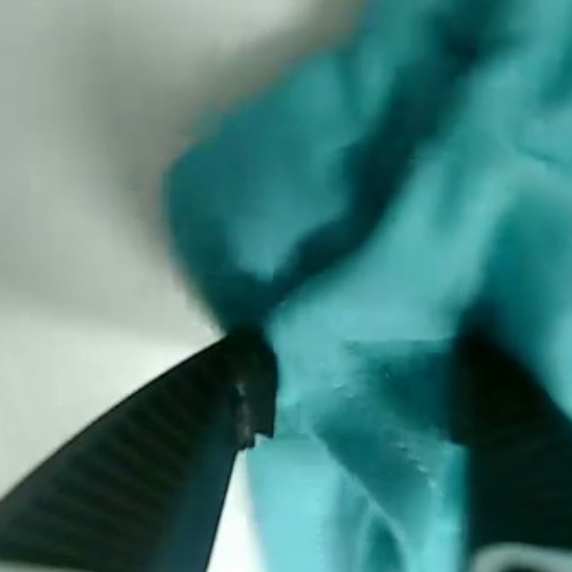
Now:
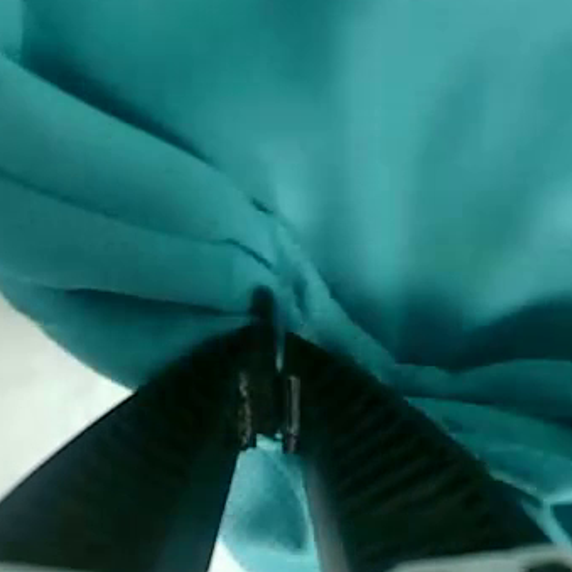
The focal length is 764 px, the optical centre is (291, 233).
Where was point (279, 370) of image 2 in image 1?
moved
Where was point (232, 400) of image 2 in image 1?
on the gripper
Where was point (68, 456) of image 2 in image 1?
on the gripper
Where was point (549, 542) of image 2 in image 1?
on the gripper
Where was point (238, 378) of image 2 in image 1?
on the gripper
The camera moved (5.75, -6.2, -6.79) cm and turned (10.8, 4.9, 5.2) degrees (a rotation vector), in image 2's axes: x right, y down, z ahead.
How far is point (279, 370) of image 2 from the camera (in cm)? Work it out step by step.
Same point in image 1: it moved, so can't triangulate
Depth ≈ 12.7 cm
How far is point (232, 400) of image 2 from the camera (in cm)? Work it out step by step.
Same point in image 1: it moves with the camera, so can't triangulate
Depth ≈ 11.2 cm
